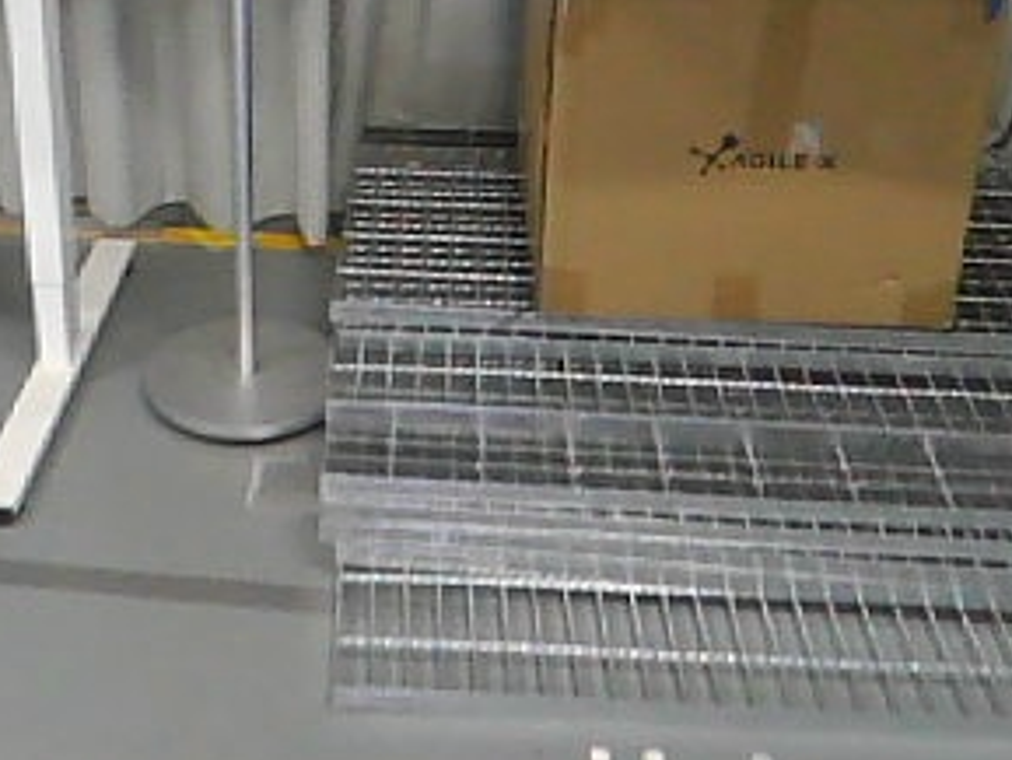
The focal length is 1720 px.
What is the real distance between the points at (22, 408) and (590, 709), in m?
0.86
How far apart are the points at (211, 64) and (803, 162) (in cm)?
98.5
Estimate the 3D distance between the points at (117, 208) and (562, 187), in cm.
88.7
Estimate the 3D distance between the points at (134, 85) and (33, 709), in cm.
108.2
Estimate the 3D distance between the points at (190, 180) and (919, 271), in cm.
116.7
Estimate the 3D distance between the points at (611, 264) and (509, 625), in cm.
43.9
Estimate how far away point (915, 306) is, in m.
2.09
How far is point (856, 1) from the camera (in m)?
1.93
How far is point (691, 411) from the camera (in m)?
2.06
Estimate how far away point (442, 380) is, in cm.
209.2
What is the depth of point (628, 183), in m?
2.02
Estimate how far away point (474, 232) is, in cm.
236.6
